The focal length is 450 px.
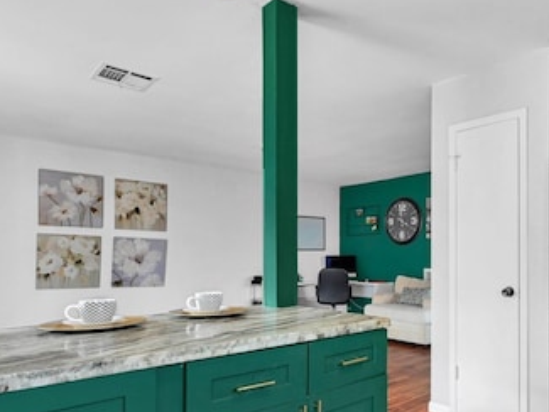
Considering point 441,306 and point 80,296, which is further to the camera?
point 80,296

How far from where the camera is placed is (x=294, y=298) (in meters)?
2.23

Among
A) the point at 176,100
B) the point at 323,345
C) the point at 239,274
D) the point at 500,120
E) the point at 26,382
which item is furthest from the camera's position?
the point at 239,274

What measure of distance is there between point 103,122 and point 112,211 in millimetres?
1708

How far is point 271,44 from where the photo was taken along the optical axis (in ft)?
7.95

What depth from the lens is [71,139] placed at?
236 inches

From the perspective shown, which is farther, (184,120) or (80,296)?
(80,296)

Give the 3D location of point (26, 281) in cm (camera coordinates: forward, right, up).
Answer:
(600, -290, -95)

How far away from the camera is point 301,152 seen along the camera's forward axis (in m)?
5.87

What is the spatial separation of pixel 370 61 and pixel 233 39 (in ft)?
2.91

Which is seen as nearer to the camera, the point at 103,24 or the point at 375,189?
the point at 103,24

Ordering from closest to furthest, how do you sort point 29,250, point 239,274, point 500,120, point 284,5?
point 284,5 < point 500,120 < point 29,250 < point 239,274

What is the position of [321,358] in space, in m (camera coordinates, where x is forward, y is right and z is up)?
(1.60, 0.18, -0.56)

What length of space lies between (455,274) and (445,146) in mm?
955

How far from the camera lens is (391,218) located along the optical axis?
7295 millimetres

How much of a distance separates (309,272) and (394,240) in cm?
175

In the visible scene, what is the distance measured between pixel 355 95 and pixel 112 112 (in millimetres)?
2376

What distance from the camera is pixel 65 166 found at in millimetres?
6248

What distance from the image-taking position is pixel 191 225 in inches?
278

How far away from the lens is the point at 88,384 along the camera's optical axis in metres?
1.18

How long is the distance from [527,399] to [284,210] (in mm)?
1967

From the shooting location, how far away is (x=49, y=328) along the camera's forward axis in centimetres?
159

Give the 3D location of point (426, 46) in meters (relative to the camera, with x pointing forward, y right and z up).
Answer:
(2.80, 0.96, 0.98)
